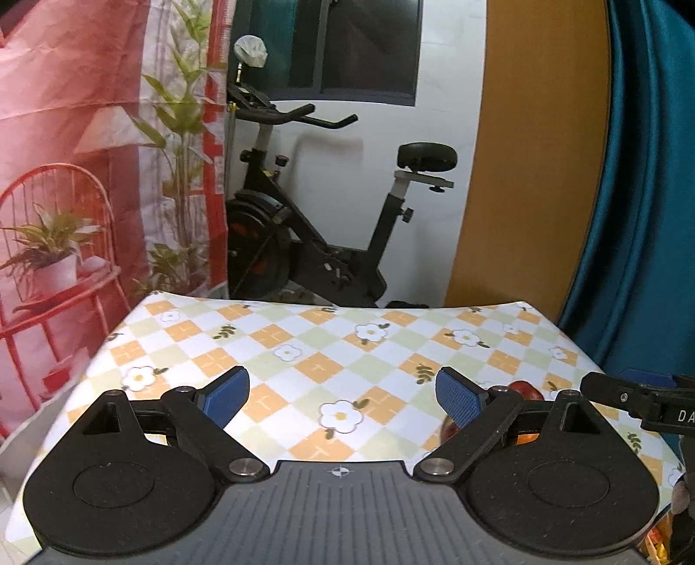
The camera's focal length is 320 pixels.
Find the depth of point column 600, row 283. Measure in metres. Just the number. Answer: 0.597
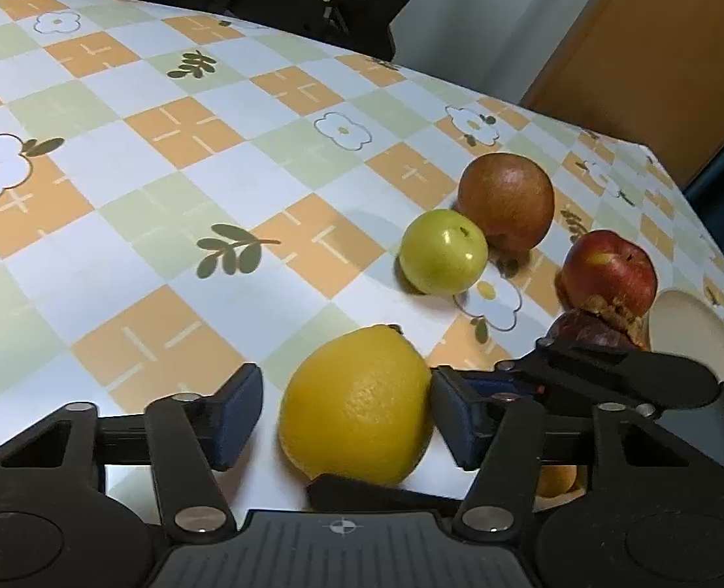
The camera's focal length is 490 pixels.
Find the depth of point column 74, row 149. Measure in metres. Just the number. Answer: 0.220
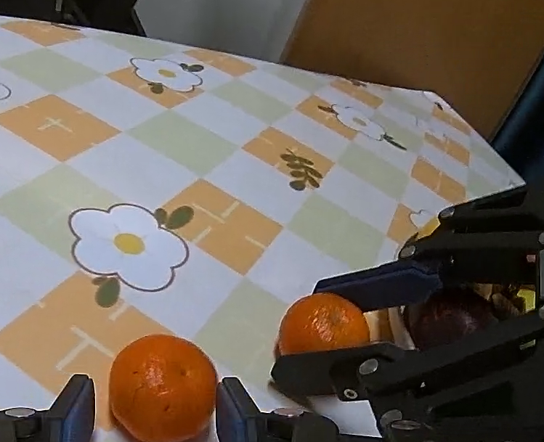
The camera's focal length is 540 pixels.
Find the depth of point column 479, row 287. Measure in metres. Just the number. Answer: 0.219
